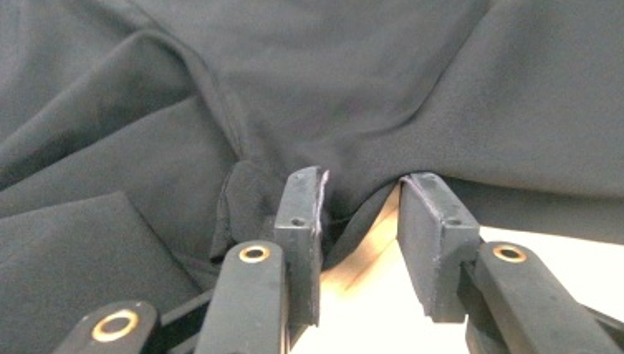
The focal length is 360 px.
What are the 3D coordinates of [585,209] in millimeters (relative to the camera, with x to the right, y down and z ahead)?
(84, 10, 107)

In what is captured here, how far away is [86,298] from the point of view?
0.294 ft

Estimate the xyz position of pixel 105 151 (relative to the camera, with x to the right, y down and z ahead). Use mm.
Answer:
(-77, -9, 136)

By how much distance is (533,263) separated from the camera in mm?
64

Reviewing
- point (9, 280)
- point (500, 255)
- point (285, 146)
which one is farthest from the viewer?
point (285, 146)

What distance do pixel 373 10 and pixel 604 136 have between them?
112 mm

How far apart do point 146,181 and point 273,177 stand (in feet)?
0.147

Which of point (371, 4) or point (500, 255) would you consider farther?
point (371, 4)

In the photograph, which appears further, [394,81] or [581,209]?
[394,81]

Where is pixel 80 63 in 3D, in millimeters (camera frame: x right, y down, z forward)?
(-118, -58, 186)

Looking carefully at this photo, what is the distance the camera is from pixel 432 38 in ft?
0.513

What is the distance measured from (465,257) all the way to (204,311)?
0.172 feet

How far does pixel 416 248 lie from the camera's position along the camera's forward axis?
0.280 feet

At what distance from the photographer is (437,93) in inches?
5.20

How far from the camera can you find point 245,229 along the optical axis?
0.112 m

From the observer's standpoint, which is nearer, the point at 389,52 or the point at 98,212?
the point at 98,212

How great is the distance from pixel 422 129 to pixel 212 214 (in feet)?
0.249

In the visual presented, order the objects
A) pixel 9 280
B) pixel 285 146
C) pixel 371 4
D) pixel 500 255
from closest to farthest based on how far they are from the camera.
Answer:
pixel 500 255 < pixel 9 280 < pixel 285 146 < pixel 371 4

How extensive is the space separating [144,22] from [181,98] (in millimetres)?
57

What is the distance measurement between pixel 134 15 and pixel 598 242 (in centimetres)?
21.9

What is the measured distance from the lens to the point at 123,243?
0.097m

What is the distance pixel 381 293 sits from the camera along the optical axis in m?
0.104

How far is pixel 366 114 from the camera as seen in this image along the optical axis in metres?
0.137
